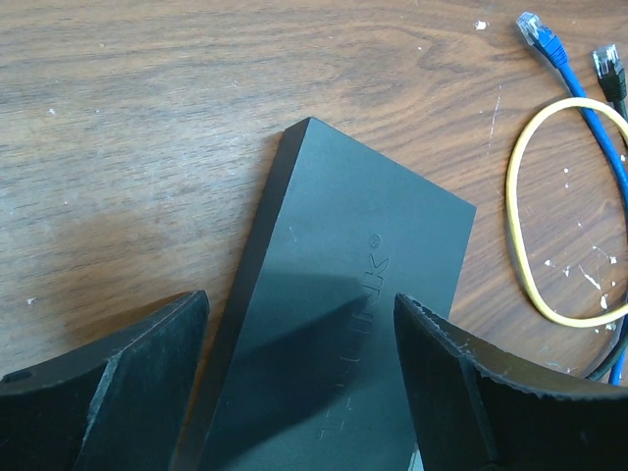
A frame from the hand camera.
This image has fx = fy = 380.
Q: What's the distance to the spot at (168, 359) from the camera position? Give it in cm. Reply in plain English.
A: Depth: 10.9 centimetres.
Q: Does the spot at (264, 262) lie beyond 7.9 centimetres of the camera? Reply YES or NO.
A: YES
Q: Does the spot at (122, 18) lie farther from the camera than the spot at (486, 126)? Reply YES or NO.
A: NO
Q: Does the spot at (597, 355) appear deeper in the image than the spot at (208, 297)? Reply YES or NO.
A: YES
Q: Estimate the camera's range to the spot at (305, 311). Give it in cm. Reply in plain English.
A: The spot at (305, 311) sits about 14.7 centimetres away.
